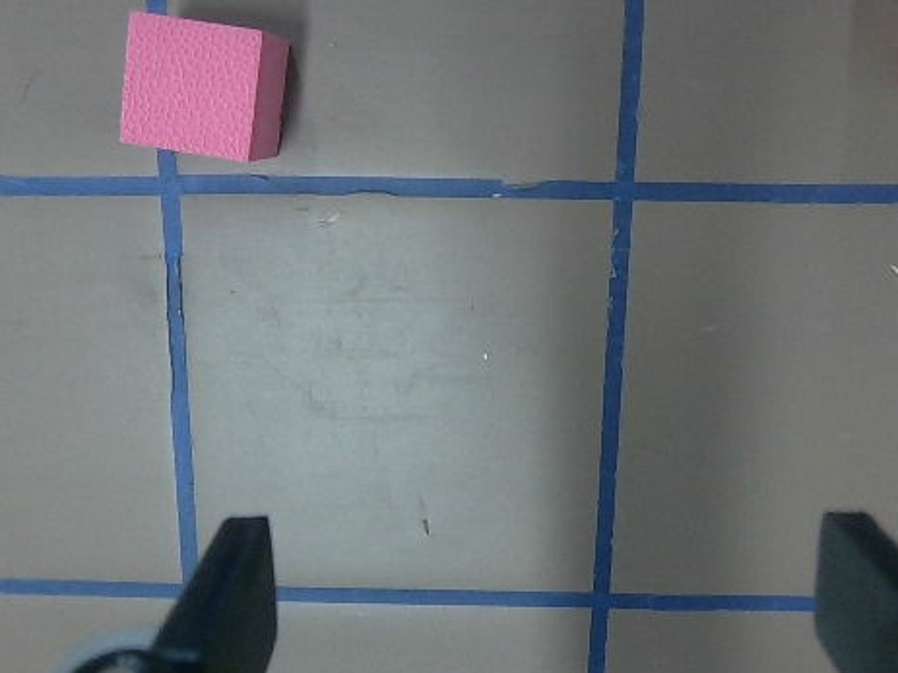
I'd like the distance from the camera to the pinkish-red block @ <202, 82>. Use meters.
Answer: 0.411 meters.
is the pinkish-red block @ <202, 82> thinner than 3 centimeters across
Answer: No
